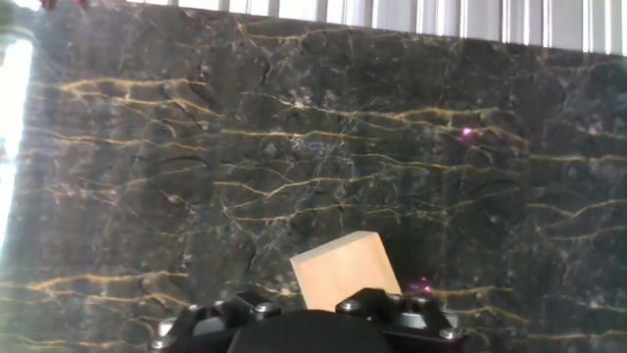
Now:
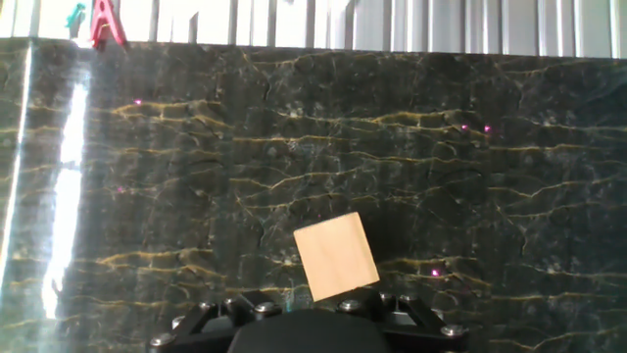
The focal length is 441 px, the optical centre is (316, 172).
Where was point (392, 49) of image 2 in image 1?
[420, 31]
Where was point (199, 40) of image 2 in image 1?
[181, 3]
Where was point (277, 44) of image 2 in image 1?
[281, 14]
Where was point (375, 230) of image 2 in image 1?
[395, 252]
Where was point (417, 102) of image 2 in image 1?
[449, 97]
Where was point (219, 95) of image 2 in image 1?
[205, 74]
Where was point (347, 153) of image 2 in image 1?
[363, 155]
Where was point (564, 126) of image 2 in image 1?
[612, 135]
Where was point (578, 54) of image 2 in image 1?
[624, 52]
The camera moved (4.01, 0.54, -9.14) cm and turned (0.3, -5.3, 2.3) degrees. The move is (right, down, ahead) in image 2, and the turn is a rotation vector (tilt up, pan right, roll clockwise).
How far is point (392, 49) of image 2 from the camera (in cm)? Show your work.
In image 1: (420, 31)
Lens distortion: small
With the camera's turn undone = (420, 31) rotated by (-0.3, 5.3, -2.3) degrees = (458, 25)
Shift in x = 458 - 392 = 66 px
Pixels from centre = 458 - 316 = 142 px
Depth = (focal length * move right - pixels from centre * move ahead) / shift = (441 * 4.01 - 142 * (-9.14)) / 66 = (1768.41 - (-1297.88)) / 66 = 3066.29 / 66 = 46.5 cm
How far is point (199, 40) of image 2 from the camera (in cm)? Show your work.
In image 1: (181, 3)
Lens distortion: small
With the camera's turn undone = (181, 3) rotated by (-0.3, 5.3, -2.3) degrees = (218, 14)
Shift in y = 14 - 40 = -26 px
Pixels from centre = 14 - 172 = -158 px
Depth = (focal length * move down - pixels from centre * move ahead) / shift = (441 * 0.54 - (-158) * (-9.14)) / (-26) = (238.14 - 1444.12) / (-26) = -1205.98 / (-26) = 46.4 cm
